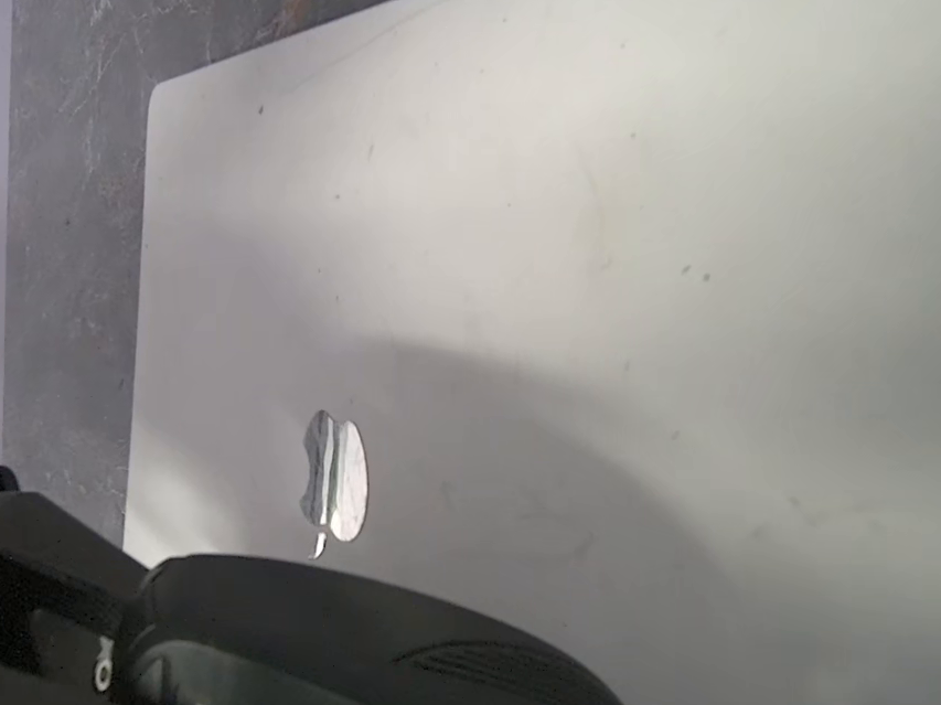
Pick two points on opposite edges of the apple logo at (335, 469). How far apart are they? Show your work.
Actual span ≈ 2.9 cm
Edges: (332, 539), (338, 418)
Apparent span = √((338 - 332)² + (539 - 418)²) = 121 px
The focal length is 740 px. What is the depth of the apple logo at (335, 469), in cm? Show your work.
Depth = focal length × actual span / apparent span = 740 × 2.9 / 121 = 17.7 cm
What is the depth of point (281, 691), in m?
0.102
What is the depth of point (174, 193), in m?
0.265
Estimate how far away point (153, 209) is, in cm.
28.2
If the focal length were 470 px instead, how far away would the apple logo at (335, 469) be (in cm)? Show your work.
Depth = focal length × actual span / apparent span = 470 × 2.9 / 121 = 11.3 cm
